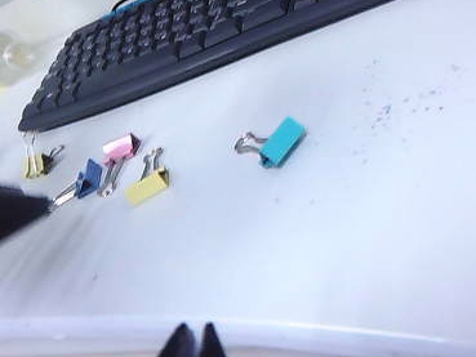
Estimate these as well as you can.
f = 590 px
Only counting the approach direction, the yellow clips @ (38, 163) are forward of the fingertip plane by 30 cm.
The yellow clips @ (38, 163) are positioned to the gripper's left.
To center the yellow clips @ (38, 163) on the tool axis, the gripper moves 17 cm left and 20 cm down.
